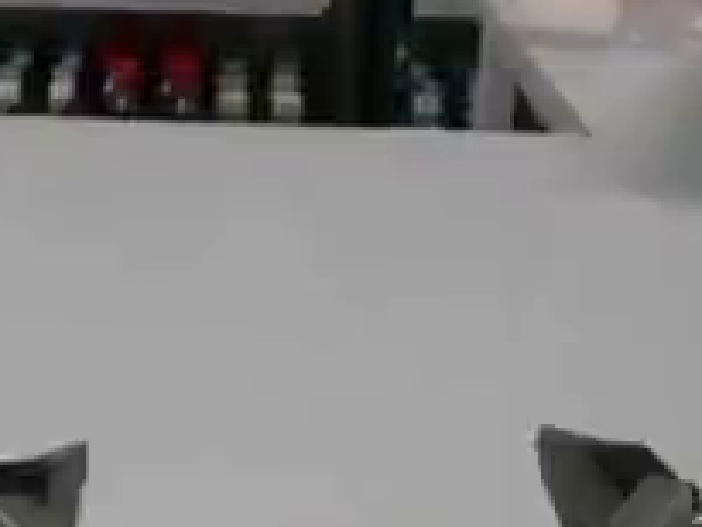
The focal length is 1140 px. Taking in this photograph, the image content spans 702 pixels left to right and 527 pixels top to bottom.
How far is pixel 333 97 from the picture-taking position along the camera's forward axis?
1.412 m

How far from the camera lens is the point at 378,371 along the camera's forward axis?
46.2 cm

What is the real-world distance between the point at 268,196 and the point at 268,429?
0.724 feet

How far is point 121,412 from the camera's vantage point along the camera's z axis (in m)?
0.420

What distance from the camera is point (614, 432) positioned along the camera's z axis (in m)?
0.433

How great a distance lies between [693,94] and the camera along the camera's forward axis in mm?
854

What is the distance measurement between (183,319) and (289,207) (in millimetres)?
139

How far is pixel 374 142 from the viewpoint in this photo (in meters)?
0.708

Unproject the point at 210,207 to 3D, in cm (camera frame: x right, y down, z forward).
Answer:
(-7.5, -3.0, 60.1)

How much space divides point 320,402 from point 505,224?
8.06 inches

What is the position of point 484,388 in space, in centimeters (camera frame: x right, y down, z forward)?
(5.2, 4.9, 45.4)

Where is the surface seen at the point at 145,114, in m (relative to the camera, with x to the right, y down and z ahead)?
(-0.265, -0.191, 1.441)

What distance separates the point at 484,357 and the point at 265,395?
9.7 cm

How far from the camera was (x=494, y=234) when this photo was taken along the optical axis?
59.4cm

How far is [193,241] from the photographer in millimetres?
559

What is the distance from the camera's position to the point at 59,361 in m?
0.449
